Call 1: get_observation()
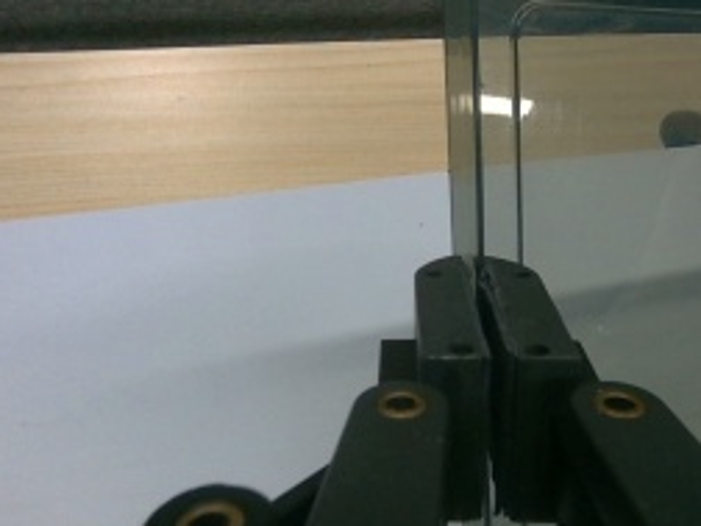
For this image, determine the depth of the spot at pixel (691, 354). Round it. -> 7 inches.
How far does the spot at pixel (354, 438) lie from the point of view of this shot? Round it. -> 3 inches.
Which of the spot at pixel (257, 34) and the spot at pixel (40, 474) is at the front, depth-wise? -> The spot at pixel (40, 474).
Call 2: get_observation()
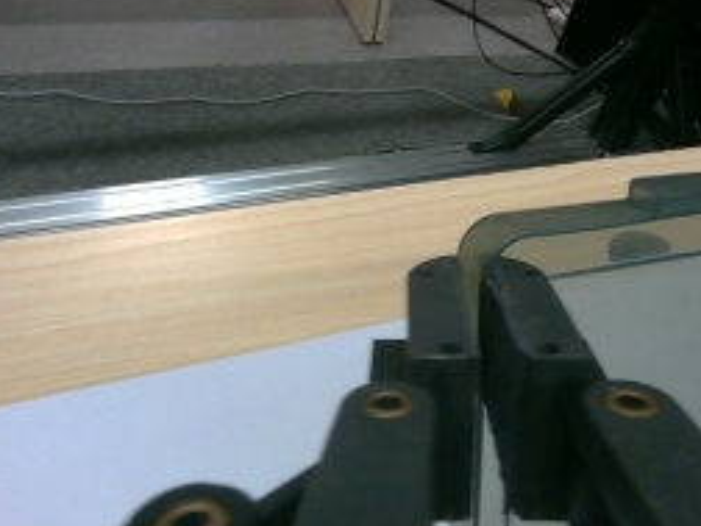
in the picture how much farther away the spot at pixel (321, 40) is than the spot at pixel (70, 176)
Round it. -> 16 inches.
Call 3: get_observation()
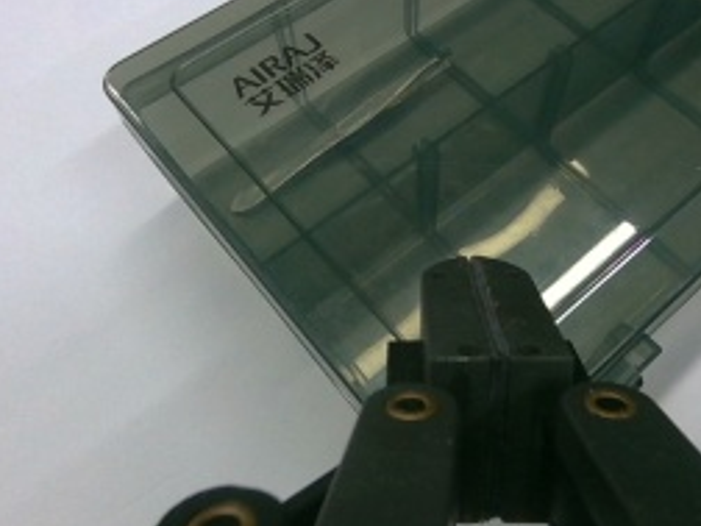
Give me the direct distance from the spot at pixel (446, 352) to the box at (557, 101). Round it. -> 5 inches.
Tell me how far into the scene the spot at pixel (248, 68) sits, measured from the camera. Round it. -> 7 inches.
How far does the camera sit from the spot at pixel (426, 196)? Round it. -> 7 inches.
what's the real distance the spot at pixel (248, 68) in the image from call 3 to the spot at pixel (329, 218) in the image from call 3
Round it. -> 2 inches.
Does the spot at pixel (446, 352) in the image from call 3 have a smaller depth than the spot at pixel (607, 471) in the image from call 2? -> No.
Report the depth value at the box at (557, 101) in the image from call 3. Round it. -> 7 inches.
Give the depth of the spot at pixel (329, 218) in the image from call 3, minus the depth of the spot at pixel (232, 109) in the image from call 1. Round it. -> -3 inches.
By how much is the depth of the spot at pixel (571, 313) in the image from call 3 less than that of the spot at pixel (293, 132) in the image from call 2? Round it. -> 47 inches.
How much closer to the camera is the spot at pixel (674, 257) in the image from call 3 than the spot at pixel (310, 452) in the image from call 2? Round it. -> 2 inches.
